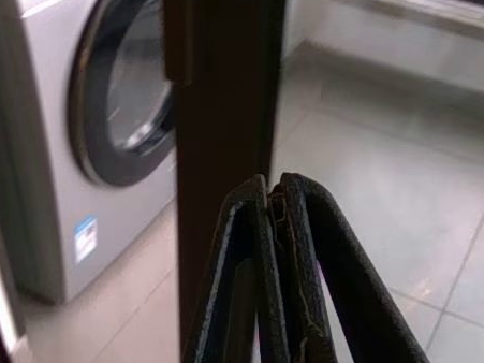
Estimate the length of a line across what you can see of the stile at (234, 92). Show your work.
Physical span ≈ 8.5 cm
Edge pixels: (173, 87), (277, 96)
Apparent span = sqrt((277 - 173)^2 + (96 - 87)^2) = 104 px
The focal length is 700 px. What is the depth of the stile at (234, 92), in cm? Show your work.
Depth = focal length * physical span / apparent span = 700 * 8.5 / 104 = 57.2 cm
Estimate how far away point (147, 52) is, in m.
1.42
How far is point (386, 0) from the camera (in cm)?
212.5
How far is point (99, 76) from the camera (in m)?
1.27
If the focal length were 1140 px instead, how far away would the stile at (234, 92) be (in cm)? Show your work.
Depth = focal length * physical span / apparent span = 1140 * 8.5 / 104 = 93.2 cm
